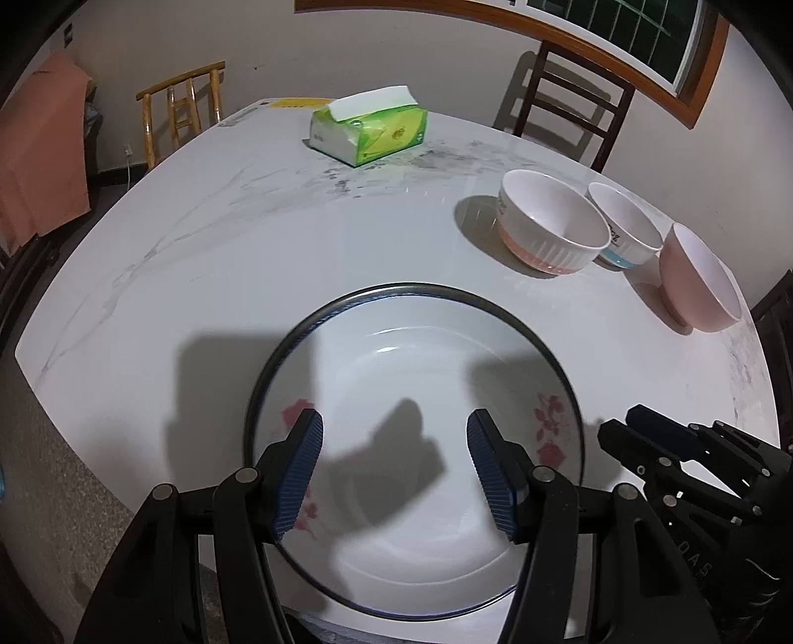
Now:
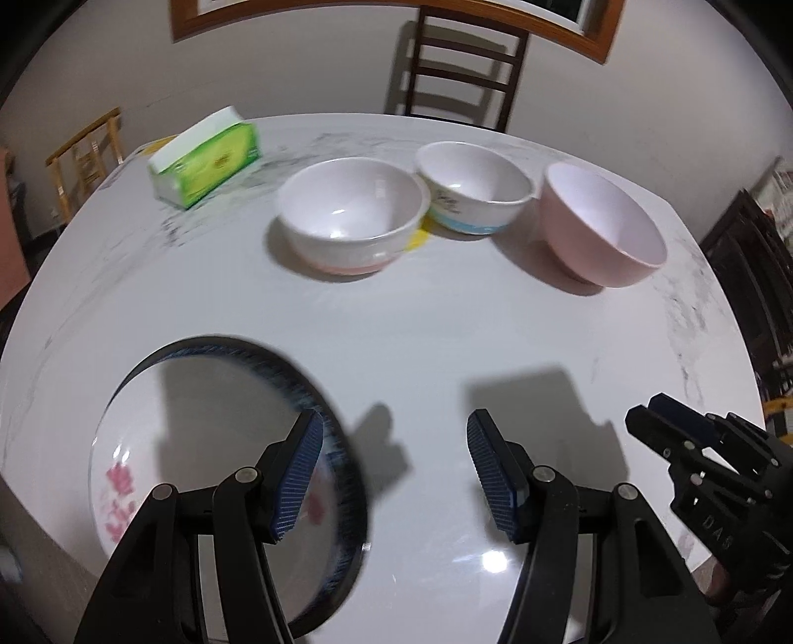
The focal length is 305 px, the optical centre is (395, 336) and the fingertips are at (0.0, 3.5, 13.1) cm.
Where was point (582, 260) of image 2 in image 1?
[688, 306]
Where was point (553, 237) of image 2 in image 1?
[670, 283]
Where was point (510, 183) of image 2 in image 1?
[643, 232]
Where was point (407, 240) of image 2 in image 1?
[591, 257]
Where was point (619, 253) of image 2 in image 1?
[719, 306]
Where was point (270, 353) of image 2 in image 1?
[512, 318]
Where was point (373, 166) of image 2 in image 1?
[563, 189]
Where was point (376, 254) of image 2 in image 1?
[579, 261]
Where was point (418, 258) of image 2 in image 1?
[584, 274]
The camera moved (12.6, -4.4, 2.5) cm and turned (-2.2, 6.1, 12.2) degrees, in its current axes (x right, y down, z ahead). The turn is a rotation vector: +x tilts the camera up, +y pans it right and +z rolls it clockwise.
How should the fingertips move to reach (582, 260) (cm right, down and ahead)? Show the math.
Same point in image 1: (688, 306)
Lens distortion: too large to triangulate
Depth ~ 22.0 cm
Right of the camera ~ 16.0 cm
Down from the camera ~ -6.5 cm
Offset = (right, down, depth) - fingertips = (16.0, -6.5, 22.0) - (0.0, 3.5, 13.1) = (16.0, -10.0, 8.9) cm
Between the fingers? no
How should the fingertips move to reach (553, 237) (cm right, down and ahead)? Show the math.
Same point in image 1: (670, 283)
Lens distortion: too large to triangulate
Depth ~ 23.7 cm
Right of the camera ~ 14.2 cm
Down from the camera ~ -8.9 cm
Offset = (right, down, depth) - fingertips = (14.2, -8.9, 23.7) - (0.0, 3.5, 13.1) = (14.2, -12.4, 10.6) cm
Between the fingers? no
